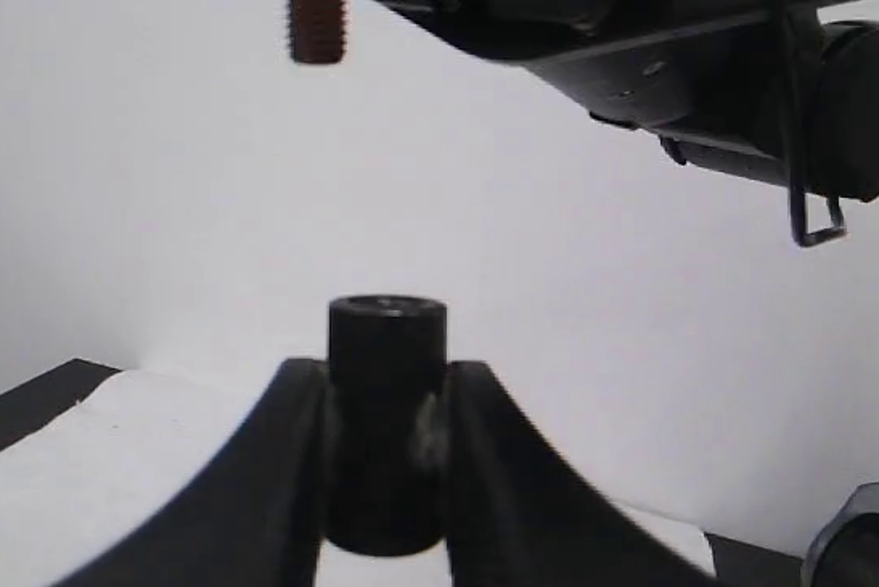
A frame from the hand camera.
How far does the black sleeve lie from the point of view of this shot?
0.103 m.

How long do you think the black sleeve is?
0.033 m.

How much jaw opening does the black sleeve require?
0.015 m.

